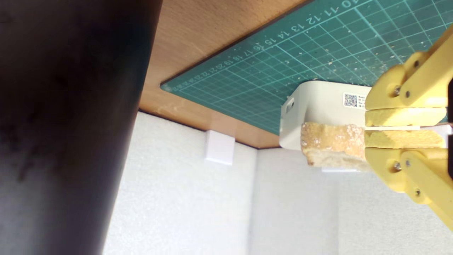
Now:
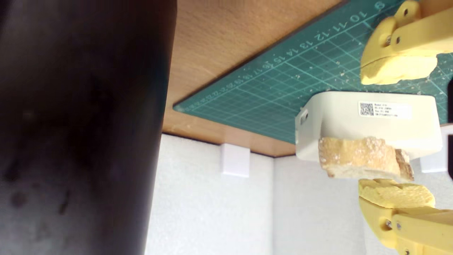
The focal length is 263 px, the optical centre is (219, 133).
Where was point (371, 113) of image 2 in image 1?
[355, 104]
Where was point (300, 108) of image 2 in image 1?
[287, 97]
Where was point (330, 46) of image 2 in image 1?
[320, 32]
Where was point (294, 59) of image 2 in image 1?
[285, 42]
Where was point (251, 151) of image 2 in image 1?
[236, 141]
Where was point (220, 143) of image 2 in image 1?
[206, 130]
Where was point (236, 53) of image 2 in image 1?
[228, 31]
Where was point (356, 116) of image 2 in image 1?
[340, 106]
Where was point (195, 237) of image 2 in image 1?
[173, 220]
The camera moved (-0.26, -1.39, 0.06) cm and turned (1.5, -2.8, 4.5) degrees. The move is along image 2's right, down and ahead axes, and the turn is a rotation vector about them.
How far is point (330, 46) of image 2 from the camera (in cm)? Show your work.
Same point in image 1: (320, 32)
Lens distortion: small
Without the rotation = (320, 32) rotated by (-1.5, 2.8, -4.5) degrees = (326, 30)
Parallax in y = 30 - 46 = -16 px
Pixels from centre = 30 - 133 = -103 px
Depth = (focal length * move down - pixels from centre * move ahead) / parallax = (263 * (-1.39) - (-103) * 0.06) / (-16) = (-365.57 - (-6.18)) / (-16) = -359.39 / (-16) = 22.5 cm
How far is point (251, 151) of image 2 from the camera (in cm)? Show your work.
Same point in image 1: (236, 141)
Lens distortion: small
Without the rotation = (236, 141) rotated by (-1.5, 2.8, -4.5) degrees = (250, 146)
Parallax in y = 146 - 151 = -5 px, too small to triangulate
Depth by eye ≈ 63.1 cm
